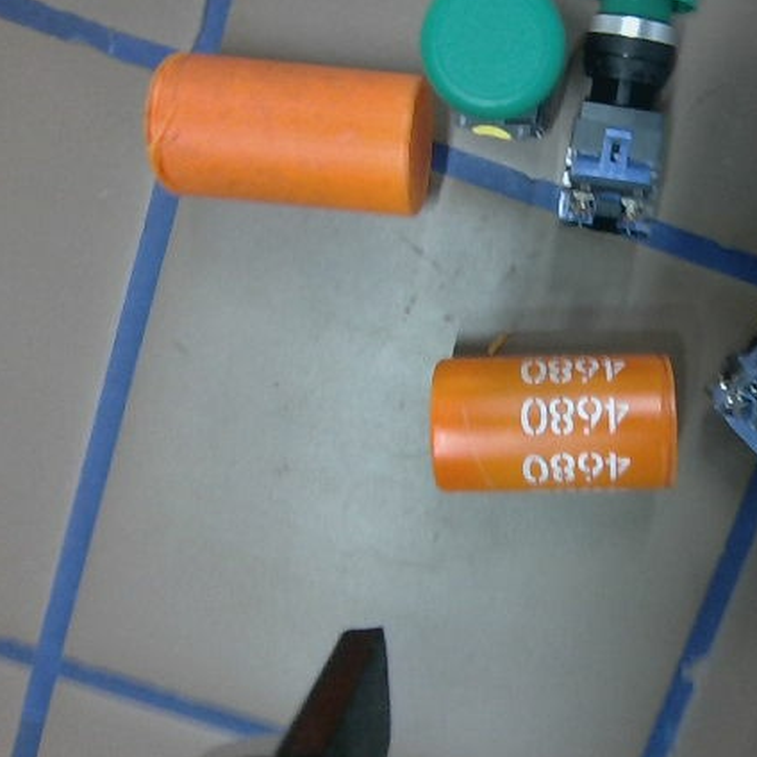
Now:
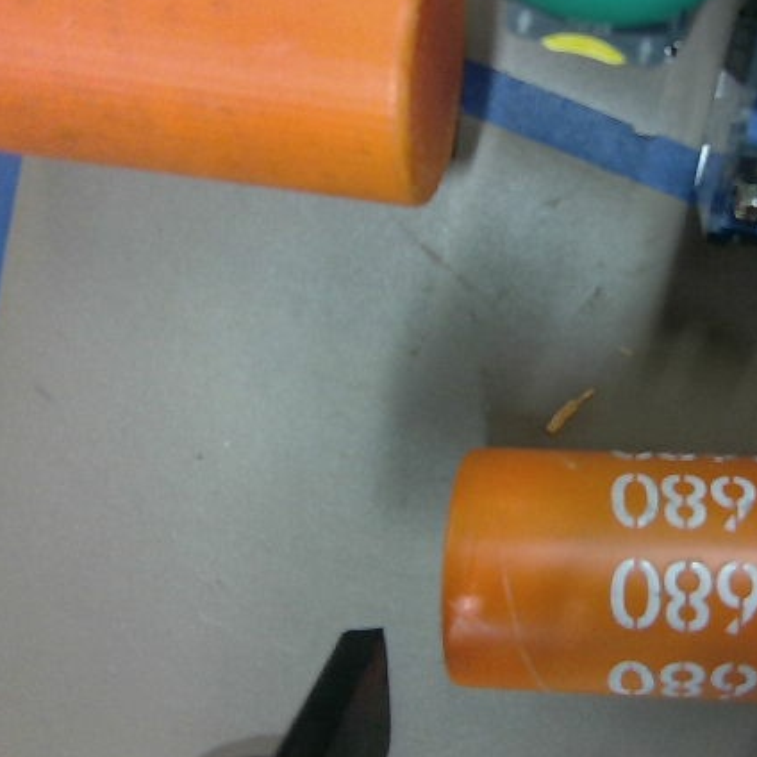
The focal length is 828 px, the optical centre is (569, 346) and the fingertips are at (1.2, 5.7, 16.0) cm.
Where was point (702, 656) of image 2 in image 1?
[571, 449]
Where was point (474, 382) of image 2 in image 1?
[443, 327]
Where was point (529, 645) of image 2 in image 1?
[479, 451]
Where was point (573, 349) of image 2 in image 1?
[501, 302]
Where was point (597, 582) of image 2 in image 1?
[513, 413]
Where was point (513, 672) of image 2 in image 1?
[471, 473]
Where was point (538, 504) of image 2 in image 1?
[481, 378]
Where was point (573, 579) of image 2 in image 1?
[501, 412]
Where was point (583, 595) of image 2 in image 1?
[507, 420]
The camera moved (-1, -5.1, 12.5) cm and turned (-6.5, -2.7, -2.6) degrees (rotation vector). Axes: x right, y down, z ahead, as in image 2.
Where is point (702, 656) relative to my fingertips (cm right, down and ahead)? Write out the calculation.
In image 1: (571, 449)
Lens distortion: small
Corrected for the turn = (571, 449) rotated by (6.5, 2.7, 2.6) degrees = (607, 355)
Disparity in y = 355 − 656 = -301 px
Pixels from centre = 355 − 346 = 9 px
Depth = (focal length × move down − pixels from centre × move ahead) / disparity = (828 × (-5.1) − 9 × 12.5) / (-301) = (-4222.8 − 112.5) / (-301) = -4335.3 / (-301) = 14.4 cm
Right of the camera = (x − centre x) × depth / focal length = (702 − 569) × 14.4 / 828 = 2.3 cm
Down from the camera = (y − centre y) × depth / focal length = (656 − 346) × 14.4 / 828 = 5.4 cm
Offset = (right, down, depth) − fingertips = (2.3, 5.4, 14.4) − (1.2, 5.7, 16.0) = (1.1, -0.3, -1.6) cm
Between the fingers? yes
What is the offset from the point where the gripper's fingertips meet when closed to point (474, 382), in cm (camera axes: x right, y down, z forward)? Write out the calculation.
In image 1: (443, 327)
Lens distortion: small
Corrected for the turn = (443, 327) rotated by (6.5, 2.7, 2.6) degrees = (485, 228)
Disparity in y = 228 − 382 = -154 px
Pixels from centre = 228 − 346 = -118 px
Depth = (focal length × move down − pixels from centre × move ahead) / disparity = (828 × (-5.1) − (-118) × 12.5) / (-154) = (-4222.8 − (-1475)) / (-154) = -2747.8 / (-154) = 17.8 cm
Right of the camera = (x − centre x) × depth / focal length = (474 − 569) × 17.8 / 828 = -2.0 cm
Down from the camera = (y − centre y) × depth / focal length = (382 − 346) × 17.8 / 828 = 0.8 cm
Offset = (right, down, depth) − fingertips = (-2.0, 0.8, 17.8) − (1.2, 5.7, 16.0) = (-3.2, -4.9, 1.8) cm
Between the fingers? no
